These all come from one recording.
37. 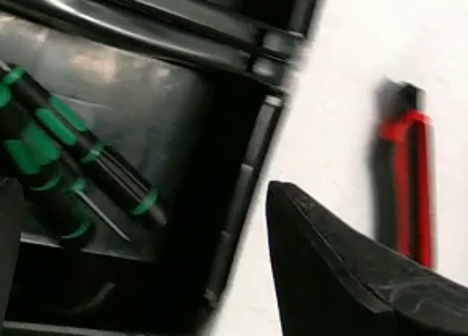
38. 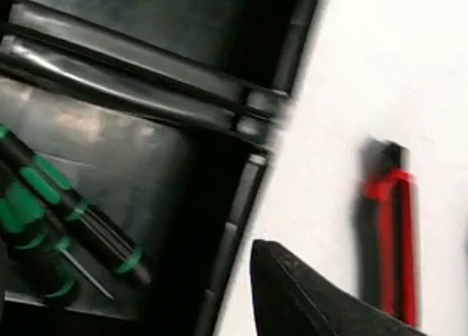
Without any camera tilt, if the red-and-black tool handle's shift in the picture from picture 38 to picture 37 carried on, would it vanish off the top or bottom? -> Top
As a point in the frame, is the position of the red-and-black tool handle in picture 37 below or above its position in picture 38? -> Above
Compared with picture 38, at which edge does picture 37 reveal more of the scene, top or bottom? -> Bottom
